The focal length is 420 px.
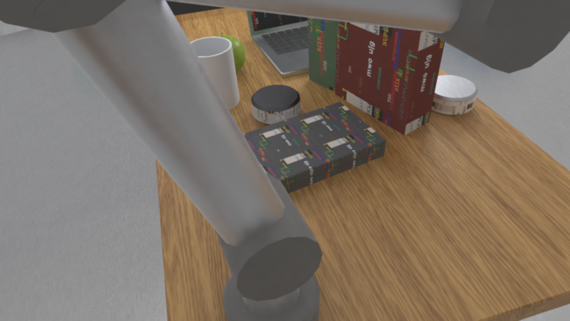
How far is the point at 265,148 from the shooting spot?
61.6cm

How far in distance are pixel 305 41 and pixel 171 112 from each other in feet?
2.458

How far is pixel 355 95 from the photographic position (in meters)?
0.728

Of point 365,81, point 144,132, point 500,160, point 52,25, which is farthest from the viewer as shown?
point 365,81

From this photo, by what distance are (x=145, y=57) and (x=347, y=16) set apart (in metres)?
0.109

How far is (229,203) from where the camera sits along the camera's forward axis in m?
0.292

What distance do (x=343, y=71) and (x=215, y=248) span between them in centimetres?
38.7

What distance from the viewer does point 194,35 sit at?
1022mm

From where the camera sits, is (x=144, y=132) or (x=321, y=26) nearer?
(x=144, y=132)

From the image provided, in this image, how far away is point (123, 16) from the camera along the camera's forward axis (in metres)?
0.196

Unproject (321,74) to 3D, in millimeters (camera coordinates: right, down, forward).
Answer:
(69, -162, 790)

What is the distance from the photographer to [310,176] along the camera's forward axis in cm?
58.4

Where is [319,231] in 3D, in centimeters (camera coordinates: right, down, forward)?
(4.3, 9.0, 52.8)

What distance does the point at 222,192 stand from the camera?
283 millimetres

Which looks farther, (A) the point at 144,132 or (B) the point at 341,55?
(B) the point at 341,55

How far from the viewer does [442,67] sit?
7.712 ft

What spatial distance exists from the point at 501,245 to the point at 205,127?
410 millimetres

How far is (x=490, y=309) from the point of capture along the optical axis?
43.5cm

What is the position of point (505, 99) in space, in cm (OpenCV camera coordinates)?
(109.4, -30.5, 207.4)

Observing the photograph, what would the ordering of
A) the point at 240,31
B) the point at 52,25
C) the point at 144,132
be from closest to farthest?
the point at 52,25 < the point at 144,132 < the point at 240,31

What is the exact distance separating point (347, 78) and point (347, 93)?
30 millimetres

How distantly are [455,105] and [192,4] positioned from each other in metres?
0.827

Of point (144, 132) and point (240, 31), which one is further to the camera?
point (240, 31)
